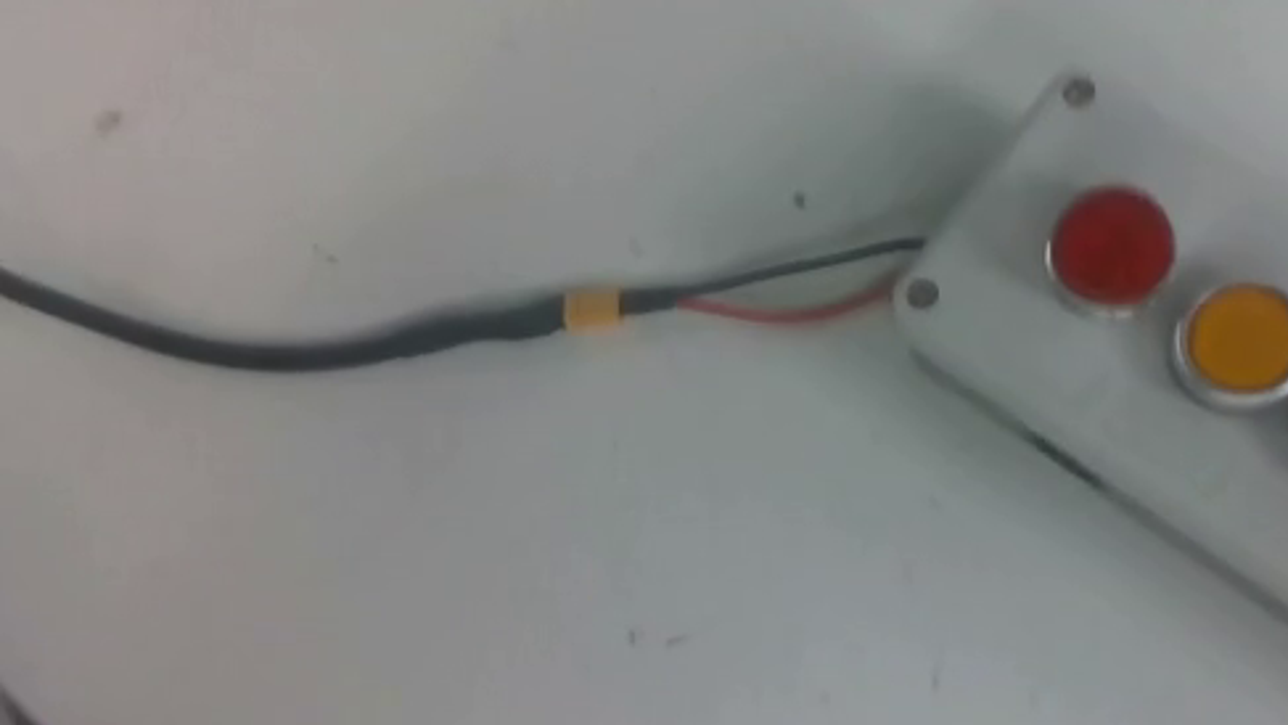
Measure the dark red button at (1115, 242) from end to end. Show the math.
True span: about 2.6 cm
Edge pixels: (1067, 292), (1156, 202)
Span in pixels = sqrt((1156 - 1067)^2 + (292 - 202)^2) = 127 px
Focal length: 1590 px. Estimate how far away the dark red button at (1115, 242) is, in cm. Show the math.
Depth = focal length * true span / span in pixels = 1590 * 2.6 / 127 = 32.6 cm
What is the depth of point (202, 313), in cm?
45.3
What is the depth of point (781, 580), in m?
0.419
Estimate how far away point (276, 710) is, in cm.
43.0
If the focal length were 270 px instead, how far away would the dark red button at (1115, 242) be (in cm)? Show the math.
Depth = focal length * true span / span in pixels = 270 * 2.6 / 127 = 5.5 cm
